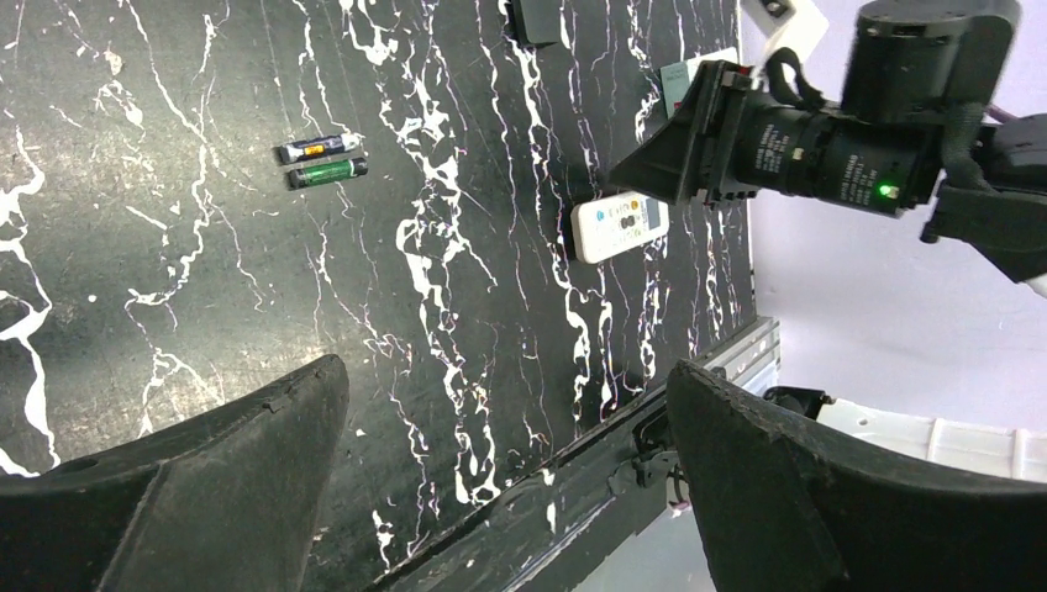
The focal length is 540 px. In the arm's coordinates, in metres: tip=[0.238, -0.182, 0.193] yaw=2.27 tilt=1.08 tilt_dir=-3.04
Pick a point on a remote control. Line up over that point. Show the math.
Remote control: at (616, 222)
Spot straight below the gripper: (257, 322)
Error right in the picture ≈ 0.291 m
Error up in the picture ≈ 0.068 m
Picture right, in the arm's axes = (cos(yaw), sin(yaw)) = (cos(2.27), sin(2.27)) = (-0.644, 0.765)
Picture up, in the arm's axes = (-sin(yaw), cos(yaw)) = (-0.765, -0.644)
Move = error right × picture right + error up × picture up = 0.291 × (-0.644, 0.765) + 0.068 × (-0.765, -0.644) = (-0.239, 0.179) m
New position = tip + move = (0.238, -0.182) + (-0.239, 0.179) = (-0.001, -0.003) m
Distance to move = √((-0.239)² + 0.179²) = 0.299 m
Lined up to begin with (within 0.02 m)? 0.299 ≥ 0.02, so no
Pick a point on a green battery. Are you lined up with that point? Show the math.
Green battery: at (347, 169)
Spot straight below the gripper: (257, 322)
Error right in the picture ≈ 0.046 m
Error up in the picture ≈ 0.083 m
Picture right, in the arm's axes = (cos(yaw), sin(yaw)) = (cos(2.27), sin(2.27)) = (-0.644, 0.765)
Picture up, in the arm's axes = (-sin(yaw), cos(yaw)) = (-0.765, -0.644)
Move = error right × picture right + error up × picture up = 0.046 × (-0.644, 0.765) + 0.083 × (-0.765, -0.644) = (-0.093, -0.018) m
New position = tip + move = (0.238, -0.182) + (-0.093, -0.018) = (0.145, -0.200) m
Distance to move = √((-0.093)² + (-0.018)²) = 0.095 m
Lined up (within 0.02 m)? 0.095 ≥ 0.02, so no
